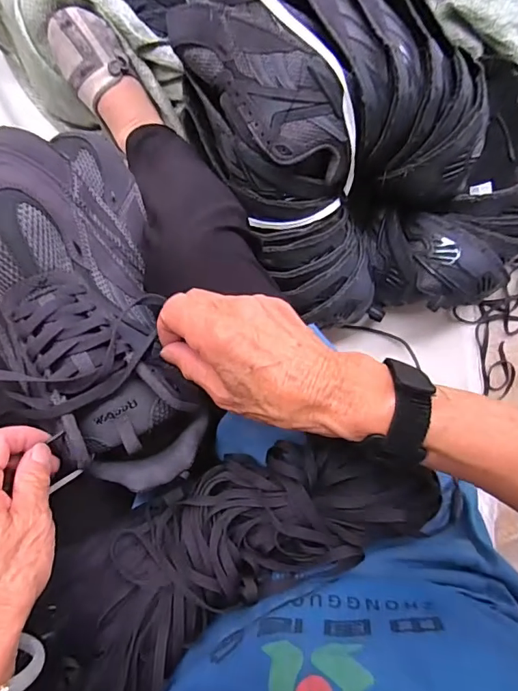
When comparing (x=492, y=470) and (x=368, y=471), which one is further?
(x=368, y=471)

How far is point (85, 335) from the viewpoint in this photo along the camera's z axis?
309 mm

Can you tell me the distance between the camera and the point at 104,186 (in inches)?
16.89

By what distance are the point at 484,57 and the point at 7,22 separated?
66.7cm

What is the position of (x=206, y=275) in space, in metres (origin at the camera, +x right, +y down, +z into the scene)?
(-0.042, -0.052, 0.364)

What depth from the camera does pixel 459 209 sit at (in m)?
0.656

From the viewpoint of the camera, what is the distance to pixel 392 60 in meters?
0.526

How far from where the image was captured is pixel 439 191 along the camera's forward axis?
2.064ft

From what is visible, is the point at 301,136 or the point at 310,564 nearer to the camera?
the point at 310,564

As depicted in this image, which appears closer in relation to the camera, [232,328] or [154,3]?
[232,328]

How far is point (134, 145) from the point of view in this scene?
0.612 metres

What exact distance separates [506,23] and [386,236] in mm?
327

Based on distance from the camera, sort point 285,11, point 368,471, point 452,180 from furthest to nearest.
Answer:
1. point 452,180
2. point 285,11
3. point 368,471

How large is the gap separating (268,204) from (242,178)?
44 millimetres

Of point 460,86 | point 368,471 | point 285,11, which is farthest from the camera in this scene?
point 460,86

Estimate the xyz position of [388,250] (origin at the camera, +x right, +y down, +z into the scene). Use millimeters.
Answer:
(181, -130, 691)

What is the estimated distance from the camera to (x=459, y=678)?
22.0 centimetres

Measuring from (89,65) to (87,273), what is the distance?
0.400 m

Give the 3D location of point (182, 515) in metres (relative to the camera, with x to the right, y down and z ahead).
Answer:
(-0.060, 0.134, 0.342)

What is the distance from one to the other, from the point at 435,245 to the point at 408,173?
4.39 inches

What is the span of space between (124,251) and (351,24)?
0.347 meters

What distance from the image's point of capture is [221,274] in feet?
1.220

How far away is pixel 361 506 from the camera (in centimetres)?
31.4
